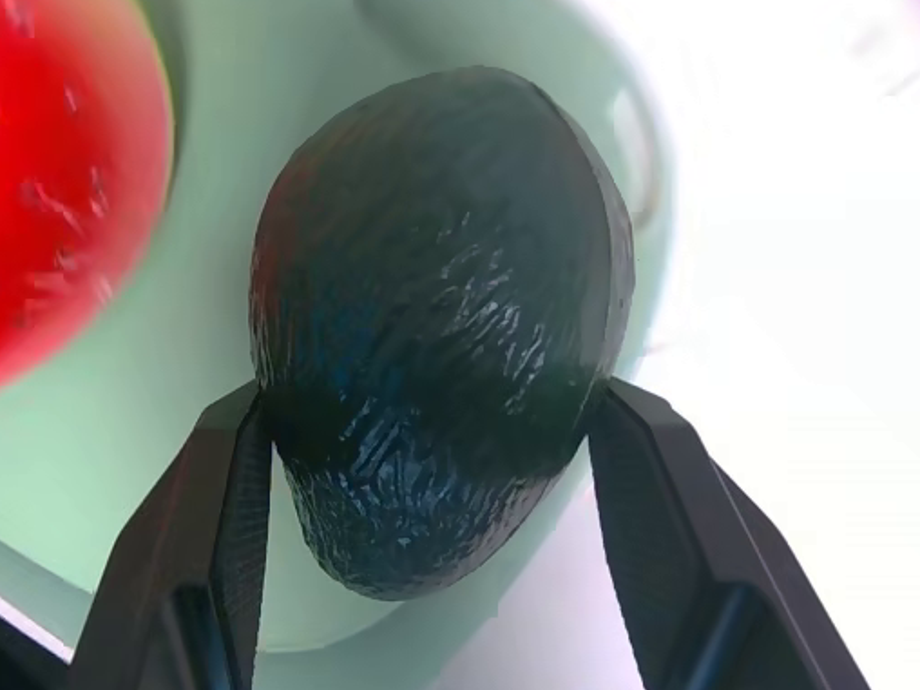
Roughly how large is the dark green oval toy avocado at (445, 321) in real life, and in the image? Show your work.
Real size ≈ 7.2 cm
Edges: (366, 99), (519, 525)
Size in pixels = √((519 − 366)² + (525 − 99)²) = 453 px
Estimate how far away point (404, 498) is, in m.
0.107
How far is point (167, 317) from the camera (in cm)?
20.0
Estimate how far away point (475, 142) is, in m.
0.098
